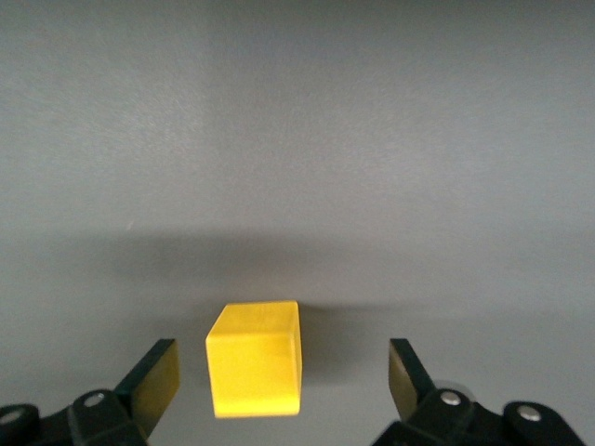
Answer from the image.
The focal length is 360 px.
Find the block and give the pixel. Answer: (254, 357)
